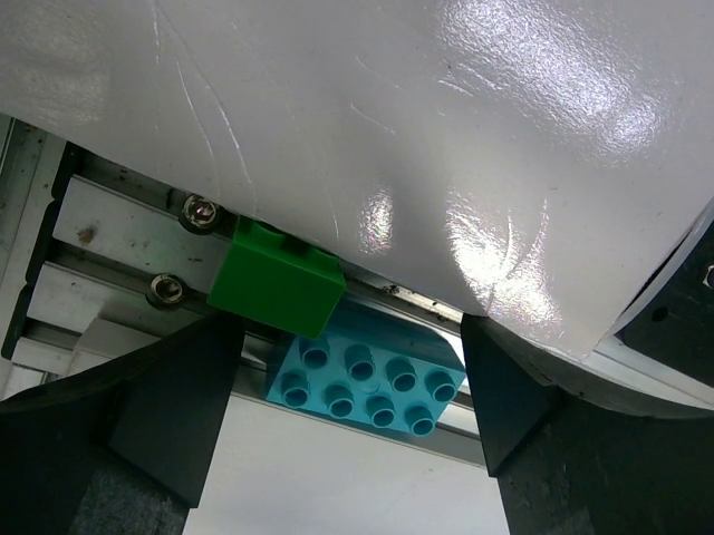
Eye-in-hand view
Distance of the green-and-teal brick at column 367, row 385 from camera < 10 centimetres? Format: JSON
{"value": false}
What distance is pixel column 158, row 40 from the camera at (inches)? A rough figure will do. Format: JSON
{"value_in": 4}
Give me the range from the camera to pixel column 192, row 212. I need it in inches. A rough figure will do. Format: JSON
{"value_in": 5}
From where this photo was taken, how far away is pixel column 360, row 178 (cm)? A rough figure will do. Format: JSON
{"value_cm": 11}
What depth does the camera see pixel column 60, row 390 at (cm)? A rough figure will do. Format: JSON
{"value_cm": 8}
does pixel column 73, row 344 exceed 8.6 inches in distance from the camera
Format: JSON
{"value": false}
